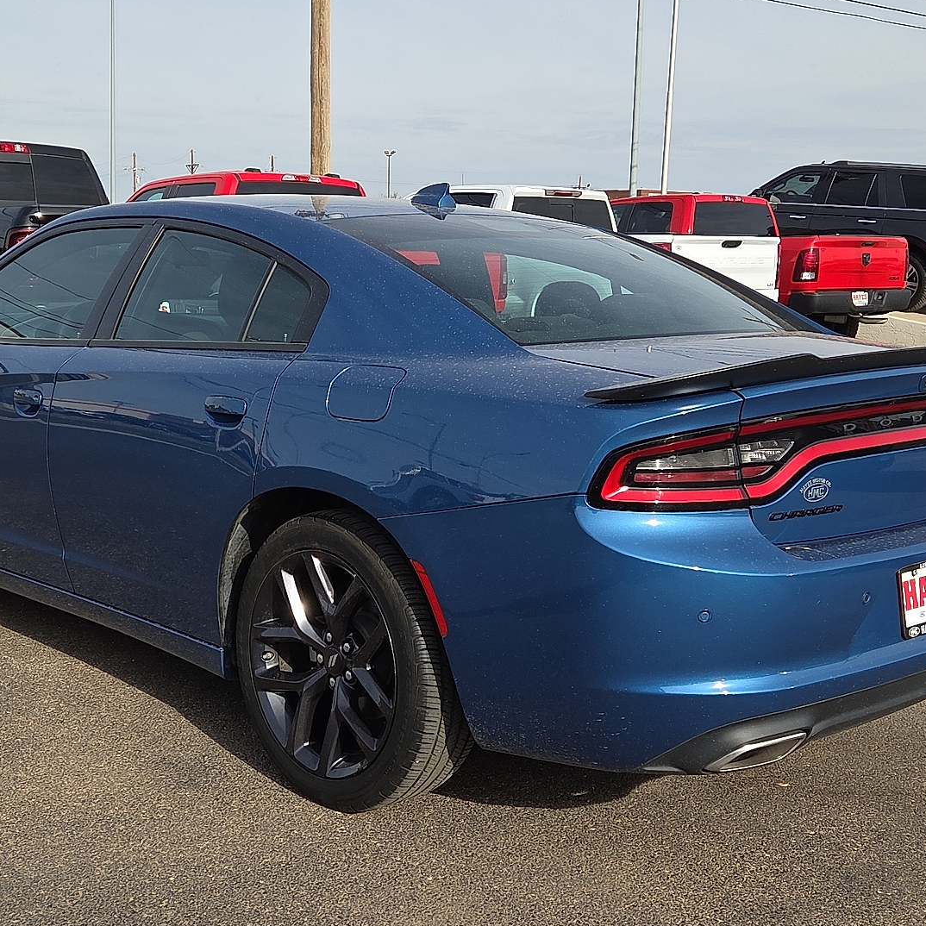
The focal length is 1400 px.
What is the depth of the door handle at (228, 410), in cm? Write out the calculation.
Endpoints: (203, 406), (246, 409)
Real size ≈ 10.7 cm
Size in the image = √((246 - 203)² + (409 - 406)²) = 43 px
Depth = focal length × real size / size in the image = 1400 × 10.7 / 43 = 348.4 cm
